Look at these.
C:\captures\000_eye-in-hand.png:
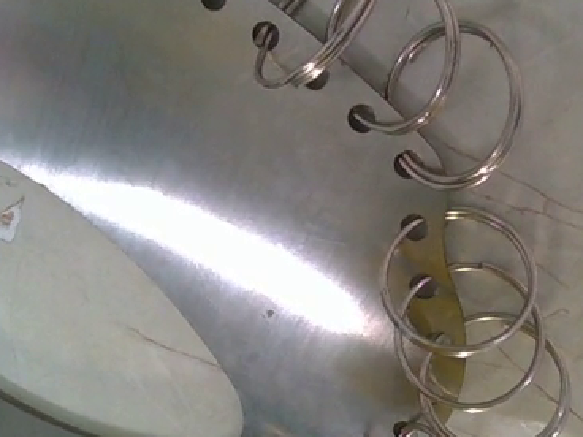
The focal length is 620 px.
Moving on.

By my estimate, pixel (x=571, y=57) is 8.4 cm from the camera.
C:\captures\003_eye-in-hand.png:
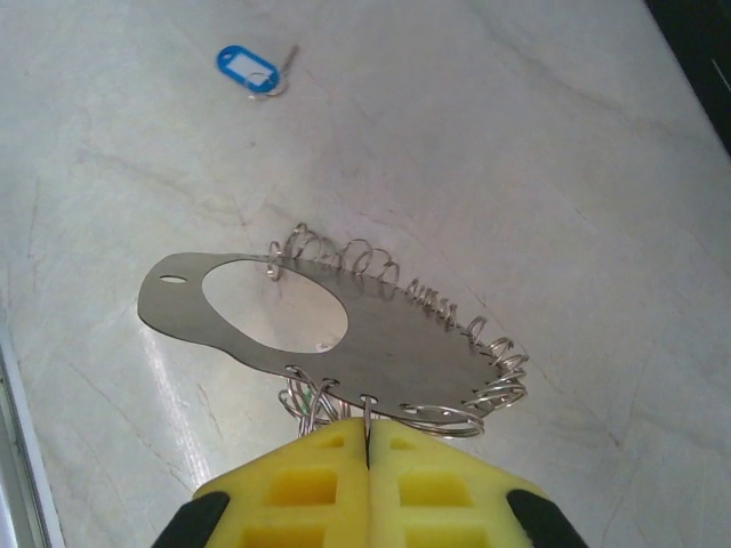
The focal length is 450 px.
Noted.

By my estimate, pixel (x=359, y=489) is 6.4 cm from the camera.
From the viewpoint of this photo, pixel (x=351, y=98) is 29.0 cm away.
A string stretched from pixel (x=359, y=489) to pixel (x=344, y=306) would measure 19.0 cm.
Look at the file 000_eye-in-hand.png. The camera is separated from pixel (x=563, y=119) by 8.6 cm.
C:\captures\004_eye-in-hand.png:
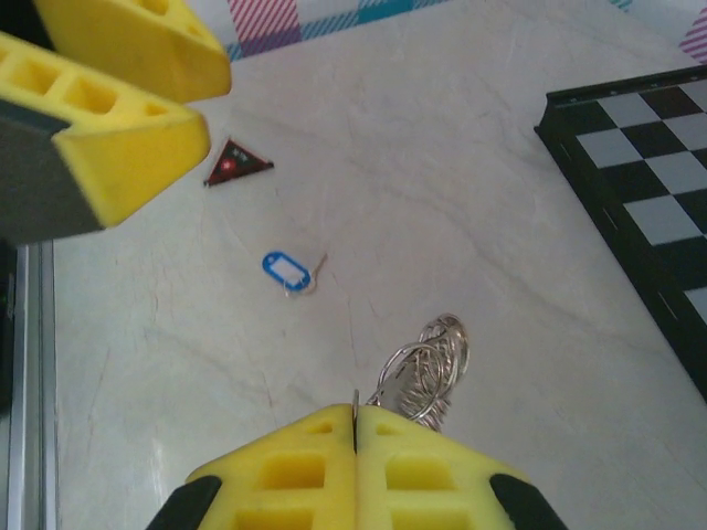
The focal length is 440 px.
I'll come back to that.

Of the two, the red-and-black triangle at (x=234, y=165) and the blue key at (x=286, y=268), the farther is the red-and-black triangle.
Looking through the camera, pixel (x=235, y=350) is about 33.3 cm away.
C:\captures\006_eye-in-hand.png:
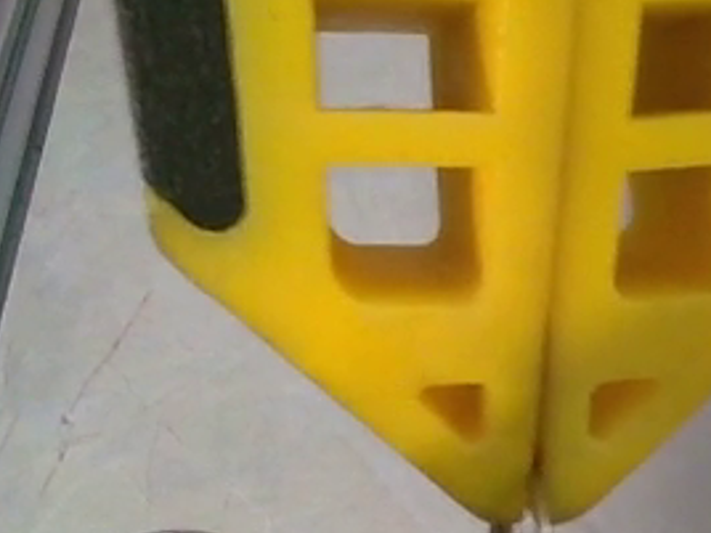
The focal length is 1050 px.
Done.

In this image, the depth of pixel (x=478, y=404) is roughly 7.6 cm.
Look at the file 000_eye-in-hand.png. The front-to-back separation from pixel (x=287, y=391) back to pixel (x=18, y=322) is 2.2 cm.
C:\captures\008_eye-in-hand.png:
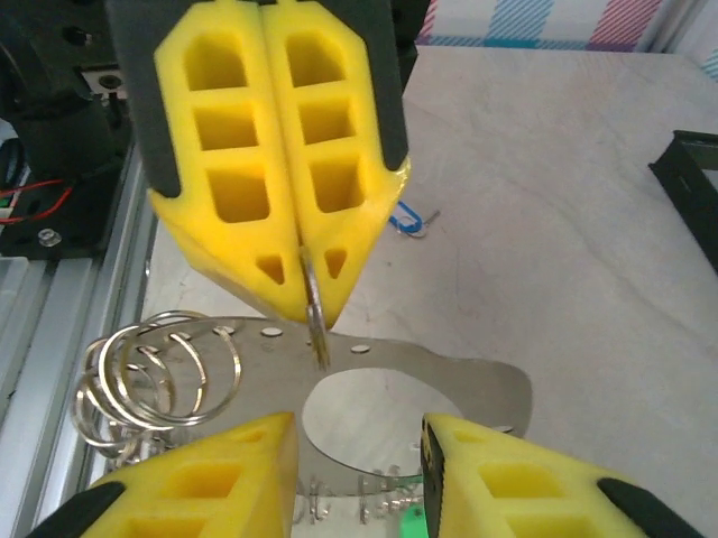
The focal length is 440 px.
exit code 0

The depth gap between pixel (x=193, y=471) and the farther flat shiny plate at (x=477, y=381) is 21.5 cm.
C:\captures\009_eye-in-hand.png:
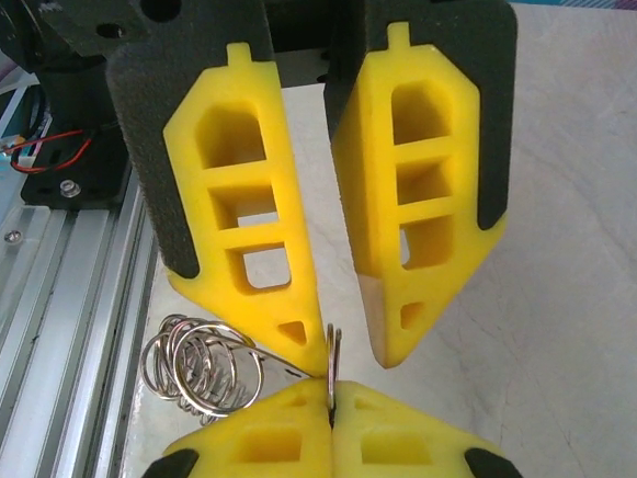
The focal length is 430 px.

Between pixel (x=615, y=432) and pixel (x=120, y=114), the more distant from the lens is pixel (x=615, y=432).
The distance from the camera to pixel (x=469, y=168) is 7.9 cm.
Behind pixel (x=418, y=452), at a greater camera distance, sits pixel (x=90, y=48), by 2.2 cm.
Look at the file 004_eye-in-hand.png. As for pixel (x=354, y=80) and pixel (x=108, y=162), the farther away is pixel (x=354, y=80).
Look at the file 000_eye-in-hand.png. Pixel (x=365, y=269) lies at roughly 10.1 cm from the camera.
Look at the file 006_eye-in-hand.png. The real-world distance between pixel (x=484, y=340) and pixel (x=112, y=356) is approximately 26.9 cm.
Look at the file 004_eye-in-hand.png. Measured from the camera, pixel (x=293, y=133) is 46.1 cm away.
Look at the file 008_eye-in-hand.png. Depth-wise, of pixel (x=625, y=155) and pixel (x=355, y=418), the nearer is pixel (x=355, y=418).
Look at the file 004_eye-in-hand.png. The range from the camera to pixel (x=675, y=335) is 30.5 cm.
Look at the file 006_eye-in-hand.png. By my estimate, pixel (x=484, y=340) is 7.1 cm from the camera.
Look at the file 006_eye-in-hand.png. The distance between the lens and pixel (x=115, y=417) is 31.3 cm.
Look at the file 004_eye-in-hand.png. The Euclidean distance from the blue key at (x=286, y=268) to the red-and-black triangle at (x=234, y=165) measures 13.5 cm.
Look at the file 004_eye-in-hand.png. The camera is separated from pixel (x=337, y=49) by 54.0 cm.
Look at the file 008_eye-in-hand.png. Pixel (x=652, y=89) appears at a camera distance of 57.3 cm.
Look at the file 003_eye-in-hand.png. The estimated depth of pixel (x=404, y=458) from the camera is 7.3 cm.
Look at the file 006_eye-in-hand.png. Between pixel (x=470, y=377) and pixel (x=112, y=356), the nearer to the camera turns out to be pixel (x=470, y=377).
